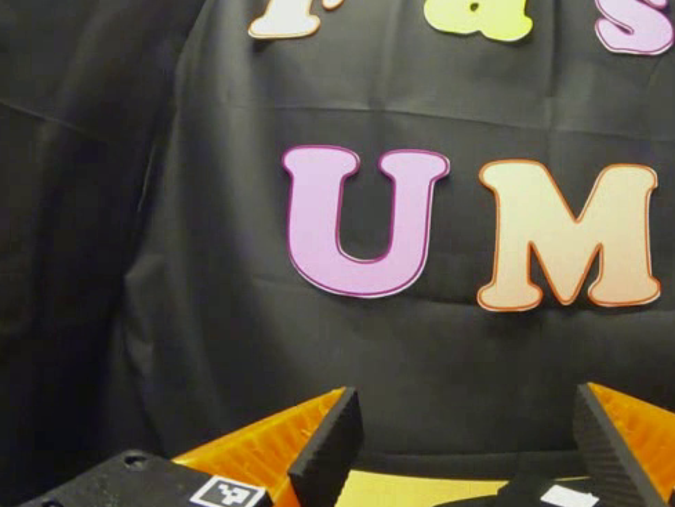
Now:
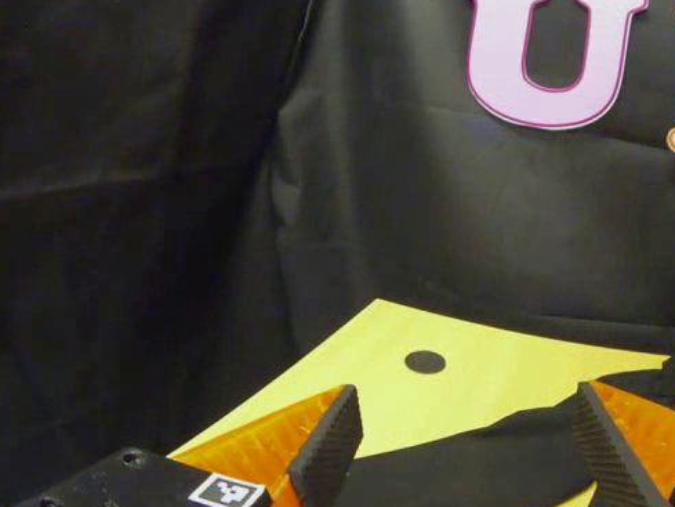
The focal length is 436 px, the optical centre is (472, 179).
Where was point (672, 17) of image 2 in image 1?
[475, 178]
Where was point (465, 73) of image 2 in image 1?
[286, 247]
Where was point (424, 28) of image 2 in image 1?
[247, 202]
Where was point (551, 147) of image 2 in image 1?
[371, 312]
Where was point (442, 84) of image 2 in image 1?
[266, 258]
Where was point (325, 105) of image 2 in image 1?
[168, 269]
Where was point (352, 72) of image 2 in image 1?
[187, 238]
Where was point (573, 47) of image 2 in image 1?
[382, 218]
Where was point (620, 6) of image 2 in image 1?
[422, 174]
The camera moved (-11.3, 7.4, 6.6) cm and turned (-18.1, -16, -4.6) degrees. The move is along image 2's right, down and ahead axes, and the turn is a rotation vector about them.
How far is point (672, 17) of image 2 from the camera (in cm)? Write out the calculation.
In image 1: (475, 178)
Lens distortion: too large to triangulate
Depth by eye: about 63.1 cm
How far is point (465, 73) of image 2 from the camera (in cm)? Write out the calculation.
In image 1: (286, 247)
Lens distortion: too large to triangulate
Depth by eye: about 73.3 cm
